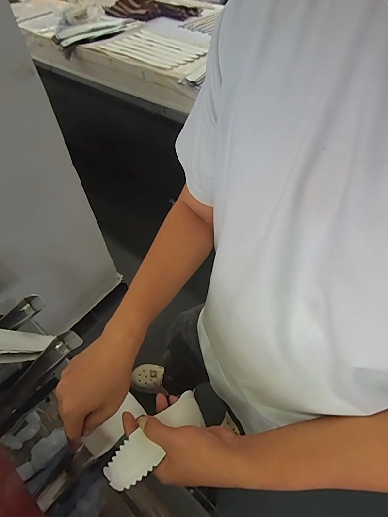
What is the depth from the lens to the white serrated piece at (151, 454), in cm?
35.5
